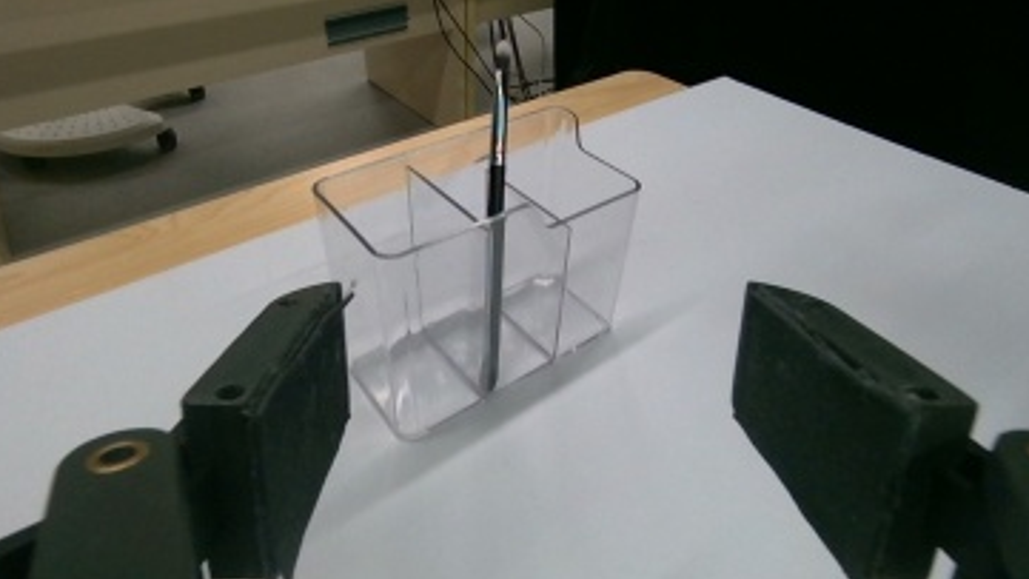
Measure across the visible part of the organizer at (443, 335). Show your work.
Actual size ≈ 11.2 cm
Edge pixels: (450, 140), (526, 373)
Size in the image = √((526 - 450)² + (373 - 140)²) = 245 px
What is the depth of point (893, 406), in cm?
6.7
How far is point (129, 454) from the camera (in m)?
0.066
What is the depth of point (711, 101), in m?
0.542
